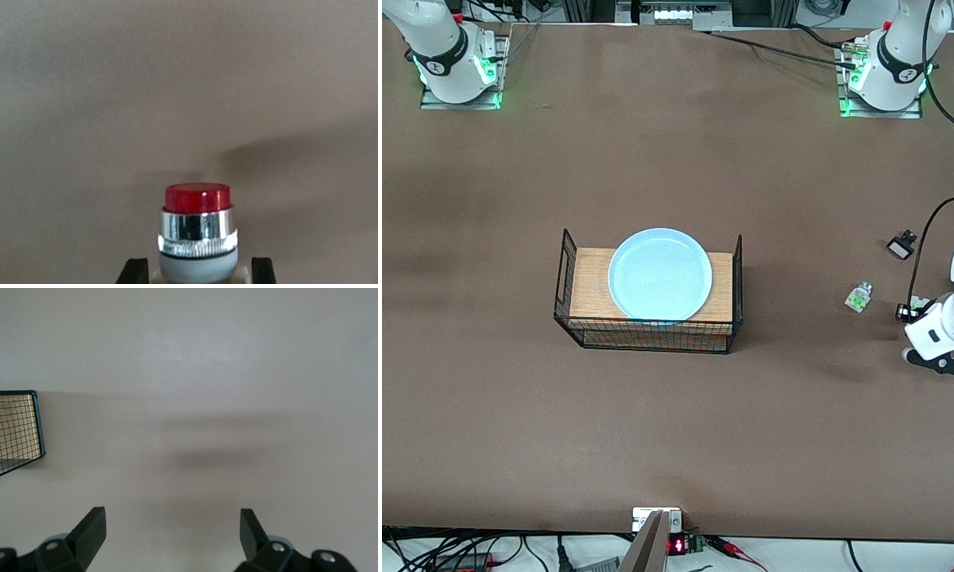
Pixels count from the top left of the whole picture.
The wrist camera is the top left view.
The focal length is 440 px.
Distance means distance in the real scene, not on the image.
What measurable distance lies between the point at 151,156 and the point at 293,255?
7.7 centimetres

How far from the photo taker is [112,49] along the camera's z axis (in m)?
0.164

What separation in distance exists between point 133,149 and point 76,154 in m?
0.023

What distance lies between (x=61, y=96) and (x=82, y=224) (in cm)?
5.8

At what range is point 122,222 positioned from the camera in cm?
19.4

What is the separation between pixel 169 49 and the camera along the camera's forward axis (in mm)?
161

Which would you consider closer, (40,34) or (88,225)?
(40,34)

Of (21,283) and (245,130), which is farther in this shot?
(21,283)

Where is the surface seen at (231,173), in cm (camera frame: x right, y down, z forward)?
(1.8, 1.3, 17.9)

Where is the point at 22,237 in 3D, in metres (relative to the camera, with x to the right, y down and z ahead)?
(-0.073, 0.042, 0.201)

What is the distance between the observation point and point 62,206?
0.193 meters

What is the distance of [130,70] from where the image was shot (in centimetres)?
16.6

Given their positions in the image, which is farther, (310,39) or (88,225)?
(88,225)

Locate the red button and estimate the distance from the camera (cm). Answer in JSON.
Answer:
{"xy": [198, 230], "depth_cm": 15.3}

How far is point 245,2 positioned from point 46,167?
4.14 inches

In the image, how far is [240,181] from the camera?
180 millimetres

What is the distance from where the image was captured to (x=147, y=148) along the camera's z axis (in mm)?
179

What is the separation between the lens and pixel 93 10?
0.521ft
